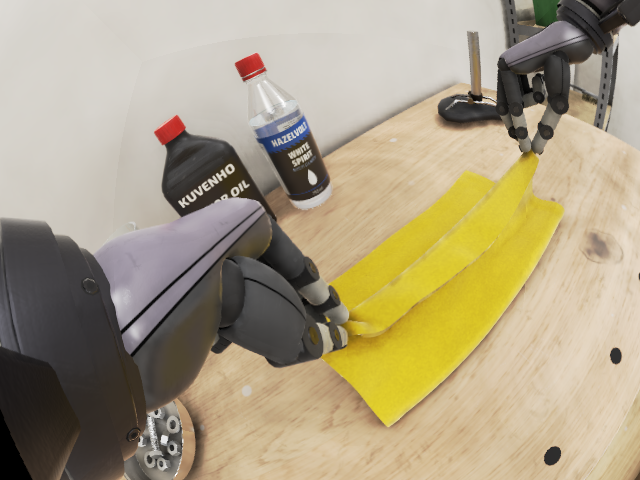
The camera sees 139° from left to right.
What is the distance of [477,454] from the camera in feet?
0.462

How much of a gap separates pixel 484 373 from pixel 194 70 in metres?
0.535

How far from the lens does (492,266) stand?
0.229 meters

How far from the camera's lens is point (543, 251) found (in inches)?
8.63

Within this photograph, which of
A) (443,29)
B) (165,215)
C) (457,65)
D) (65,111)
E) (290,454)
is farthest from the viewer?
(457,65)

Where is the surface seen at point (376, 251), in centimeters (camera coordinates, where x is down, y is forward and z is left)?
(1.4, 31.5, -6.9)

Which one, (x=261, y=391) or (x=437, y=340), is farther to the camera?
(x=261, y=391)

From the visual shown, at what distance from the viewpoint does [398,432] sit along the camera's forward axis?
181 mm

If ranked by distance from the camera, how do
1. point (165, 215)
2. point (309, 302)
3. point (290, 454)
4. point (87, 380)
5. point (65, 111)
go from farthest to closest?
point (165, 215) → point (65, 111) → point (290, 454) → point (309, 302) → point (87, 380)

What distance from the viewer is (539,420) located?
0.437 feet

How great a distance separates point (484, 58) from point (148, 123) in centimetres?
94.0

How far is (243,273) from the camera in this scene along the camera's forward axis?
0.077 meters

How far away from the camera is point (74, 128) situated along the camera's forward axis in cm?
25.5

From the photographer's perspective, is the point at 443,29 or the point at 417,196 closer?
the point at 417,196

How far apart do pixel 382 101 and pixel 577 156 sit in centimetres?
42.3

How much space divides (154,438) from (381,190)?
47.0 centimetres

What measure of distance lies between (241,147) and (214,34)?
0.207 meters

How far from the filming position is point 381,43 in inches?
17.23

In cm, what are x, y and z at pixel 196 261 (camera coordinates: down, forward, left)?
(0.5, 6.2, 3.2)

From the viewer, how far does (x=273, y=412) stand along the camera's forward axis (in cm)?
22.9

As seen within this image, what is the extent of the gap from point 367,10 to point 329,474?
0.708 metres

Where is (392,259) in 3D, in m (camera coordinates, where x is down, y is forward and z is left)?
(0.023, 0.301, -0.085)

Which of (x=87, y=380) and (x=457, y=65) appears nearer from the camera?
(x=87, y=380)
